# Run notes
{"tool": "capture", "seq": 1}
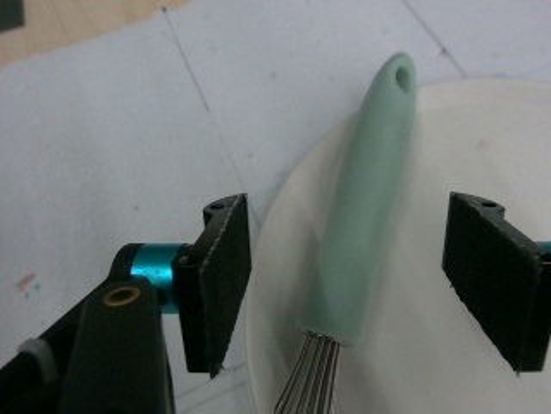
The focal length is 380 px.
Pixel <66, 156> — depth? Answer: About 19.6cm.
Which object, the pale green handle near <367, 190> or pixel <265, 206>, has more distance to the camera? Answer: It would be pixel <265, 206>.
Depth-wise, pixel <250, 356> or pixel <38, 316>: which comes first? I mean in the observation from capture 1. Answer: That would be pixel <250, 356>.
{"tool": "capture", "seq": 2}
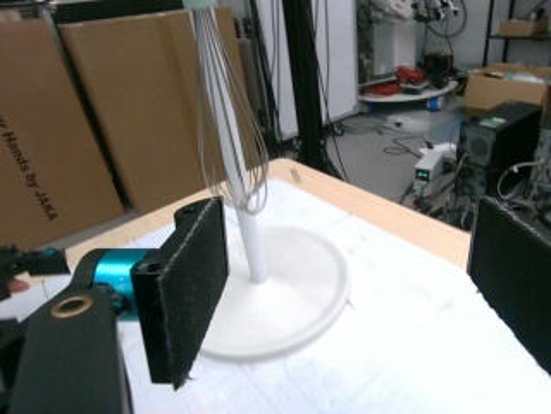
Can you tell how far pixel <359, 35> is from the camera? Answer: Around 294.7cm.
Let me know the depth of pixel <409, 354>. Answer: 33.3cm or so.
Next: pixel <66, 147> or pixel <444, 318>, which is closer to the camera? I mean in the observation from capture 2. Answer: That's pixel <444, 318>.
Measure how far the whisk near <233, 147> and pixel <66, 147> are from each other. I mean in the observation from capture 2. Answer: Roughly 176.7cm in a straight line.
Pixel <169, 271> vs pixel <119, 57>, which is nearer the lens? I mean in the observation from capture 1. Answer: Pixel <169, 271>, it seems.
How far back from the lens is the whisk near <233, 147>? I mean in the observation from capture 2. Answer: Estimated at 34.8cm.
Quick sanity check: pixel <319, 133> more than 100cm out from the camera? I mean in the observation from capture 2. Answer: yes
